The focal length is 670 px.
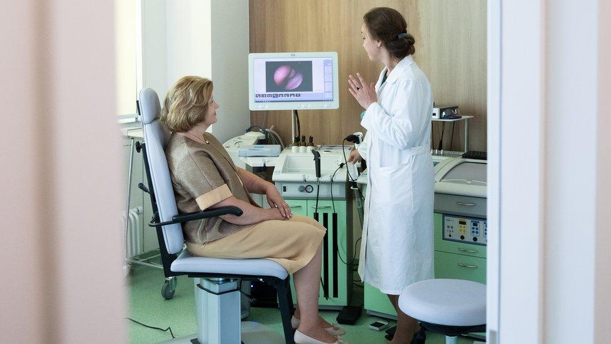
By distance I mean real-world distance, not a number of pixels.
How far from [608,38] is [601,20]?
10cm

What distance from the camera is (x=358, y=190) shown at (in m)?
3.39

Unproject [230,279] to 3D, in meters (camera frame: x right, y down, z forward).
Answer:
(-0.30, 0.43, 2.66)

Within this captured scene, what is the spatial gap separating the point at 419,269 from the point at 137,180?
7.06 feet

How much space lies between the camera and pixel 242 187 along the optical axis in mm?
2766

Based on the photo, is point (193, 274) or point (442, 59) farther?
point (442, 59)

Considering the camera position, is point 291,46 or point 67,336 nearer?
point 67,336

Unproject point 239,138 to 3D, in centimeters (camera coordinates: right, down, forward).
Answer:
(-40, -20, 405)

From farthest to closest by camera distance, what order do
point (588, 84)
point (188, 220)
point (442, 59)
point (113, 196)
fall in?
point (442, 59) > point (188, 220) > point (588, 84) > point (113, 196)

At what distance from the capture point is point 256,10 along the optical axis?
175 inches

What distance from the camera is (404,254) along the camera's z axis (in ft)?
9.46

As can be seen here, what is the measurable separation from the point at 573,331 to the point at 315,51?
3067mm

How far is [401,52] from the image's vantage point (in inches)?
114

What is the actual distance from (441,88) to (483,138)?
0.39m

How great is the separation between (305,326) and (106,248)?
2192 mm

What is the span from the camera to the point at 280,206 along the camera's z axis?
9.30 ft

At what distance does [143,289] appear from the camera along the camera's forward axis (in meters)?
3.94

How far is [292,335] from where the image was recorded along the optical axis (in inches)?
102

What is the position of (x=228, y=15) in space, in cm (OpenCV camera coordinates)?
(-49, -99, 423)

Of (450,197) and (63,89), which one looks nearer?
(63,89)

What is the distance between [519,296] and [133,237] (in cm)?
310

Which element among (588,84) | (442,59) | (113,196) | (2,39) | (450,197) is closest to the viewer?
(2,39)

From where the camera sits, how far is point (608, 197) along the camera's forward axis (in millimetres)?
1589
